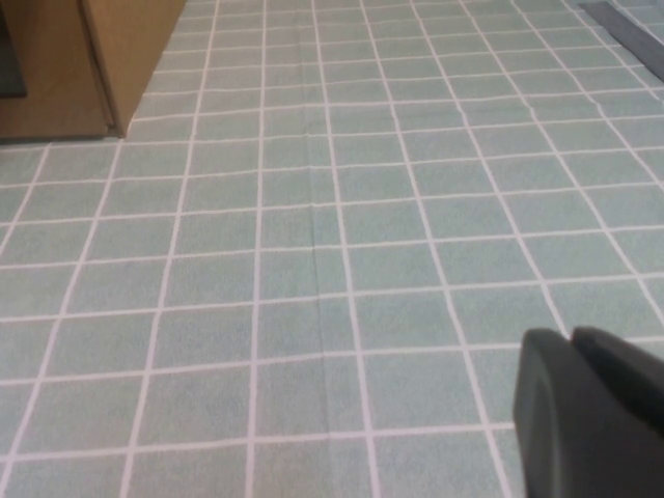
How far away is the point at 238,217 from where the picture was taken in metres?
0.370

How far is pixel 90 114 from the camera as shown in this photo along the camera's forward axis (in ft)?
1.382

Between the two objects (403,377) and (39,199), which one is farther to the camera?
(39,199)

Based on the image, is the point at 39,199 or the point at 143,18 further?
the point at 143,18

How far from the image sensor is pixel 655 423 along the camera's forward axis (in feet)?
0.216

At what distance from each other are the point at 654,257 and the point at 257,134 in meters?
0.263

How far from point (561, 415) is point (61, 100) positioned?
1.351 feet

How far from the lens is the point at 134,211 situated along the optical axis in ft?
1.236

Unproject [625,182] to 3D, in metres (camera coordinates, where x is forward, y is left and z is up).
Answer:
(0.389, -0.185, 0.046)

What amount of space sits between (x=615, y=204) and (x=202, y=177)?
0.252 m

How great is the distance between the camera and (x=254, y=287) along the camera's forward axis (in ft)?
1.059

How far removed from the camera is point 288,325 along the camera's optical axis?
0.302 metres

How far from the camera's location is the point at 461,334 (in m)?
0.295

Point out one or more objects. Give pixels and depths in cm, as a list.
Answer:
- box (115,53): 41.4 cm

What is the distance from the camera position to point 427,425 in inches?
10.10

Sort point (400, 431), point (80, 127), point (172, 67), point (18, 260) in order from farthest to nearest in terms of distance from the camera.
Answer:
point (172, 67) > point (80, 127) > point (18, 260) > point (400, 431)

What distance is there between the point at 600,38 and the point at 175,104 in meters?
0.374

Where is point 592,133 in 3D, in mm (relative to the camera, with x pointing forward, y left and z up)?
(435, -185, 85)
